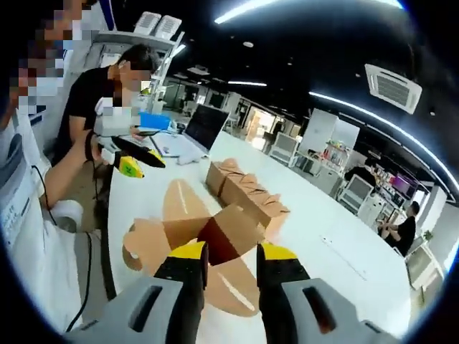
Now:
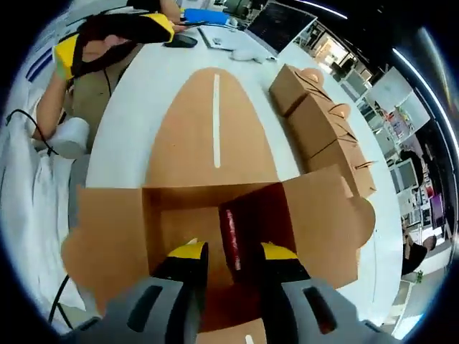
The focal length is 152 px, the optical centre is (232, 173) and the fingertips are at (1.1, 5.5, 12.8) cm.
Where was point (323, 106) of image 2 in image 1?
[236, 180]
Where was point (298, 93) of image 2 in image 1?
[221, 179]
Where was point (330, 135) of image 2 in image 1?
[243, 194]
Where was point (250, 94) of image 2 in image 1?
[195, 189]
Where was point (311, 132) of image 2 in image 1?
[233, 199]
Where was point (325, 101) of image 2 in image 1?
[238, 177]
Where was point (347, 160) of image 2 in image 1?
[255, 203]
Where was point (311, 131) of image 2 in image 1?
[233, 198]
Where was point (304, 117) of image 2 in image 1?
[228, 191]
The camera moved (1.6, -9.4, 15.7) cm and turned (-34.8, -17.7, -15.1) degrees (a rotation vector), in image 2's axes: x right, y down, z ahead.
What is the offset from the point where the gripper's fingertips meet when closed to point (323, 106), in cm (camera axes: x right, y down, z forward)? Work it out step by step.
In image 1: (236, 180)
Lens distortion: too large to triangulate
Depth by eye ≈ 20.2 cm
Right of the camera ≈ 15.4 cm
Down from the camera ≈ -11.2 cm
From the fingertips = (right, down, depth) − fingertips = (15.4, -11.2, 20.2) − (1.1, 5.5, 12.8) = (14.3, -16.7, 7.4) cm
Between the fingers? no
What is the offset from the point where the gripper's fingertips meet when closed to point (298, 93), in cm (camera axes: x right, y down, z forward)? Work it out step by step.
In image 1: (221, 179)
Lens distortion: too large to triangulate
Depth by eye ≈ 22.7 cm
Right of the camera ≈ 12.0 cm
Down from the camera ≈ -14.4 cm
From the fingertips = (right, down, depth) − fingertips = (12.0, -14.4, 22.7) − (1.1, 5.5, 12.8) = (10.9, -19.9, 9.9) cm
Between the fingers? no
